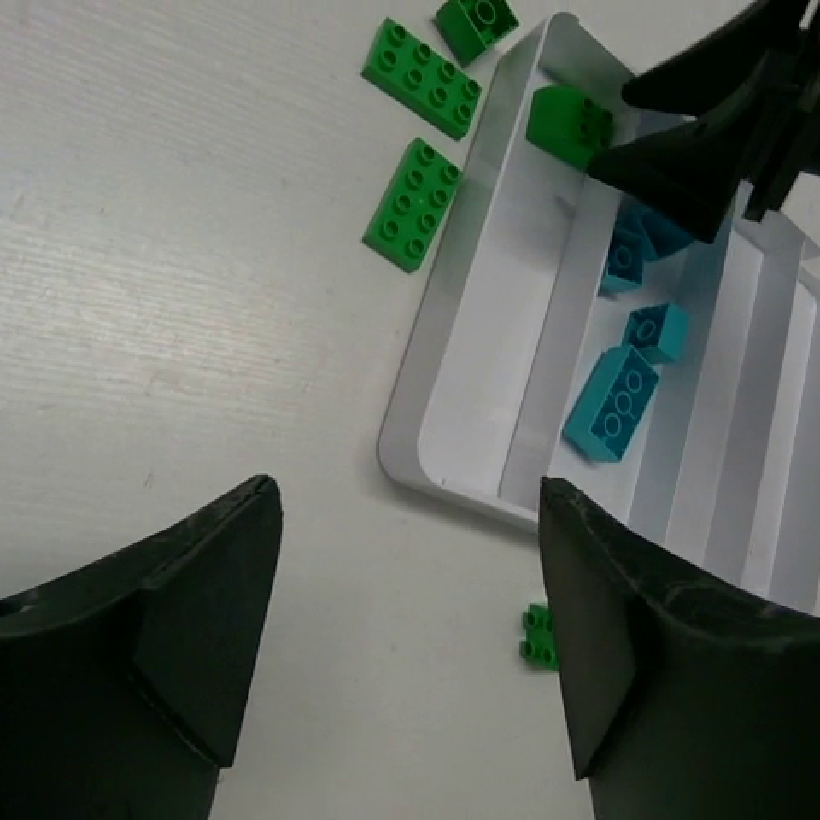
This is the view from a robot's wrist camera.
1. Suppose the image is a map with north at the bottom. Is the green lego at (404,67) north of the cyan lego at (620,388)?
A) no
B) yes
A
2. Which sideways nudge to the green lego at (404,67) is the risky one with the cyan lego at (620,388) nearby, left or right from the camera's view?
A) left
B) right
B
3. In the camera's view, which direction should the gripper travel to reach the cyan lego at (620,388), left or right?
A) right
B) left
A
4. Which half of the frame is the worse place to drop a tool that must not touch the small dark green single-stud brick at (571,127), right or left?
A) right
B) left
A
5. Scanning this photo from top to bottom, which do you reach first, the cyan lego at (620,388) or the small dark green single-stud brick at (571,127)?
A) the small dark green single-stud brick
B) the cyan lego
A
6. To pass between the green lego at (404,67) and the small dark green single-stud brick at (571,127) without going around either, which side of the small dark green single-stud brick at (571,127) should the fingers skim past, right or left?
A) left
B) right
A
